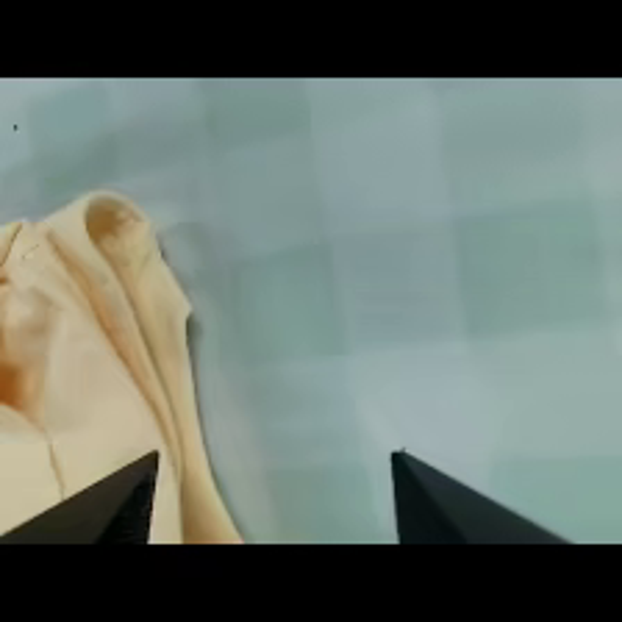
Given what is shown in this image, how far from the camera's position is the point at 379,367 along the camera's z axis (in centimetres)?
22.6

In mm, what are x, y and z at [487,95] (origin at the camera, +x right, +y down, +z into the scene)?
(69, -80, 203)

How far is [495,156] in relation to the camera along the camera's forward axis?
0.204 metres

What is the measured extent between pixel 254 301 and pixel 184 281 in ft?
0.103

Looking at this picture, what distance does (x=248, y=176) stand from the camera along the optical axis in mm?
239

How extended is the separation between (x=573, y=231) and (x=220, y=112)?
13.2 cm

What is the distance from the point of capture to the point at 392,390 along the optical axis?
22.4 centimetres

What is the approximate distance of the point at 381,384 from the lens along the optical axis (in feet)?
0.740

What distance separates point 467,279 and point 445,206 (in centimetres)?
2.5

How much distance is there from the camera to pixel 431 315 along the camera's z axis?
21.7 centimetres

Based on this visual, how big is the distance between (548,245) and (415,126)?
59 millimetres

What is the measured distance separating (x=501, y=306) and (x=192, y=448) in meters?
0.125

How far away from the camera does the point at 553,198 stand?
19.8cm

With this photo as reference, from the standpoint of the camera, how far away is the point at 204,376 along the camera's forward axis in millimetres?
253

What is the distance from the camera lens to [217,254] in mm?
246

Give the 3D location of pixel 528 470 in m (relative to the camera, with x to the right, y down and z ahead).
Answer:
(0.084, 0.041, 0.208)

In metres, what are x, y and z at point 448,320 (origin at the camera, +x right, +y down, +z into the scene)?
(0.060, -0.008, 0.214)

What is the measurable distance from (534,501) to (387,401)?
5.7 centimetres
